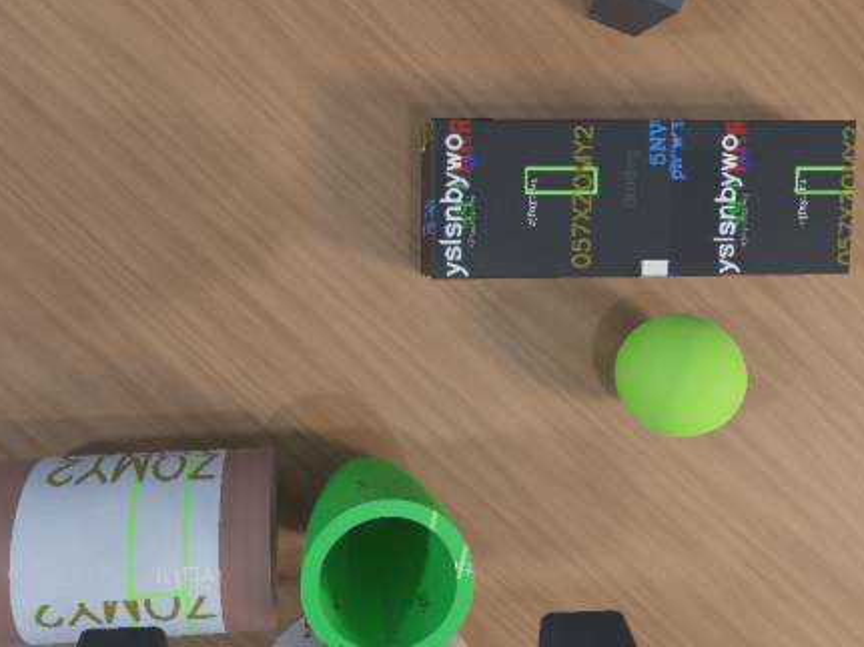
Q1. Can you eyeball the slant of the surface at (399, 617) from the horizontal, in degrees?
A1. About 87 deg

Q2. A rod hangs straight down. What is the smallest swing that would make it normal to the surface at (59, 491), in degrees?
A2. About 57 deg

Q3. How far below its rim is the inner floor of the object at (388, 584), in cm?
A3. About 6.4 centimeters

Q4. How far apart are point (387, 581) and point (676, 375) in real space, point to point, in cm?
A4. About 11.7 centimeters

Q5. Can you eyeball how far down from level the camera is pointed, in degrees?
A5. About 78 deg

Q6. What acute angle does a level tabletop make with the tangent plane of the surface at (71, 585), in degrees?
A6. About 0 deg

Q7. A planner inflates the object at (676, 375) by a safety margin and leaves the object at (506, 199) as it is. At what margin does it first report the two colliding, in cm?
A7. About 1.4 centimeters

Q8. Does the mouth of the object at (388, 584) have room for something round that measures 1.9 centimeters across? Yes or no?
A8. Yes

